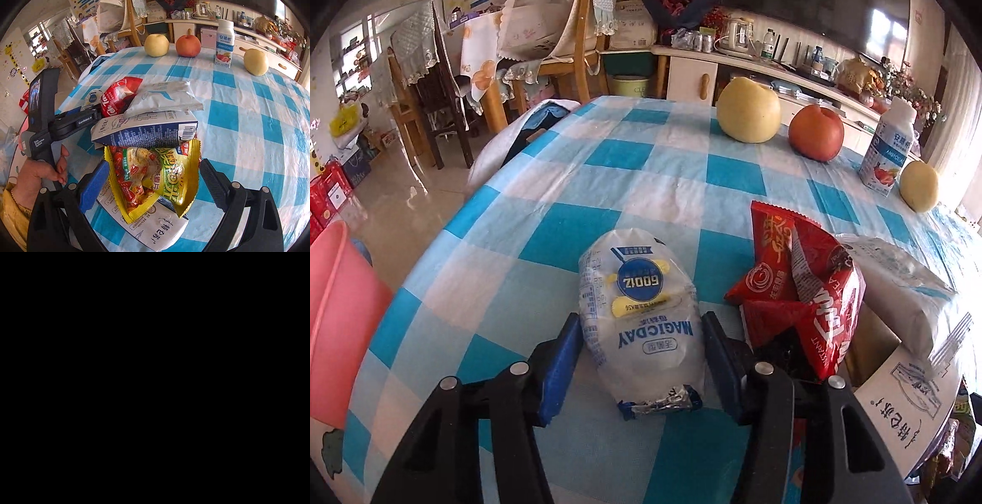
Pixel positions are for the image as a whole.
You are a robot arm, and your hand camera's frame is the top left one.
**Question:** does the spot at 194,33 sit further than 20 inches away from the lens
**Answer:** Yes

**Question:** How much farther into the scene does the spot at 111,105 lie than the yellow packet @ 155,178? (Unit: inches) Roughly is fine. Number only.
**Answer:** 3

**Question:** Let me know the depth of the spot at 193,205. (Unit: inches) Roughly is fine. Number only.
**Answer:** 5

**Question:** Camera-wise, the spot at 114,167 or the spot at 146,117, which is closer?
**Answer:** spot at 114,167

